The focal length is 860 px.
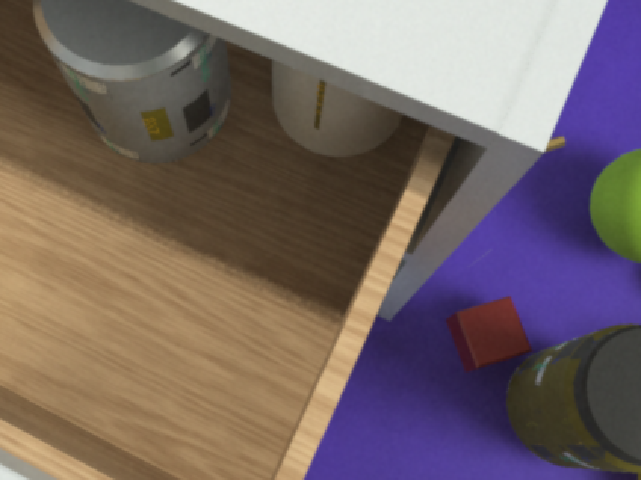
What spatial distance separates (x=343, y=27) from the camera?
10.42 inches

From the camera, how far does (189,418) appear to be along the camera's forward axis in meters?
0.396

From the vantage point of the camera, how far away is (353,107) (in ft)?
1.186

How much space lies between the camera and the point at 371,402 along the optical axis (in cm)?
58.5

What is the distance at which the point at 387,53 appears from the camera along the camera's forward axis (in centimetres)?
26.3

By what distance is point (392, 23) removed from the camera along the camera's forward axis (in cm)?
26.6
